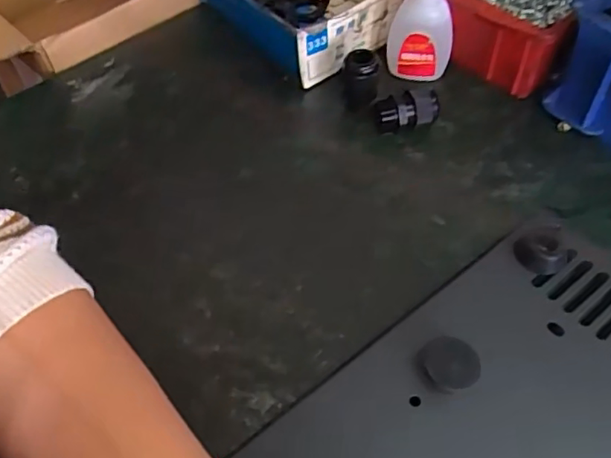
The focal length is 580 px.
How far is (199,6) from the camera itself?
0.500m

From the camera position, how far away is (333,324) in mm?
325

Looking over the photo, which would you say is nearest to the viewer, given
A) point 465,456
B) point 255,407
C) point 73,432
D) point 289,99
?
point 73,432

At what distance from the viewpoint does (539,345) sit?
0.986 ft

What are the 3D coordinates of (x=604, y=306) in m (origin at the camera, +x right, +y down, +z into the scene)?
(0.156, 0.041, 0.309)

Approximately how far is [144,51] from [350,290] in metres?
0.277

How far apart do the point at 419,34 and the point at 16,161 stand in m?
0.299

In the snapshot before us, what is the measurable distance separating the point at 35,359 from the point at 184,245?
0.138 metres

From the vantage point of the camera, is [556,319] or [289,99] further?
[289,99]

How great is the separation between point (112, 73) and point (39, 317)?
0.879 feet

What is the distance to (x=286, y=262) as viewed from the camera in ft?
1.141

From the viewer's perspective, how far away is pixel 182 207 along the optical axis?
37.5 cm

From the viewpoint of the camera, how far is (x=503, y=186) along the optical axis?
37.8 cm

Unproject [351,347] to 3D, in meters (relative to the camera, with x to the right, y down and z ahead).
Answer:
(0.025, 0.064, 0.315)

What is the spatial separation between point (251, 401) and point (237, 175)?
157 mm

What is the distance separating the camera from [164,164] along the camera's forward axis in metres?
0.400

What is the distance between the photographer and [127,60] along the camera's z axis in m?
0.465

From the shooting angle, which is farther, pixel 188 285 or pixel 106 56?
pixel 106 56

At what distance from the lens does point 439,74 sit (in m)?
0.441

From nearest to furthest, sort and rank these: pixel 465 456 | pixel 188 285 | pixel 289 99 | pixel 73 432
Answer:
pixel 73 432
pixel 465 456
pixel 188 285
pixel 289 99

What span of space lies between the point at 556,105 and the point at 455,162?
0.082 meters

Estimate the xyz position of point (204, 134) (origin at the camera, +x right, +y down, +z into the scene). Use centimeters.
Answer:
(-7.4, -6.9, 42.0)

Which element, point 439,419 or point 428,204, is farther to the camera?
point 428,204
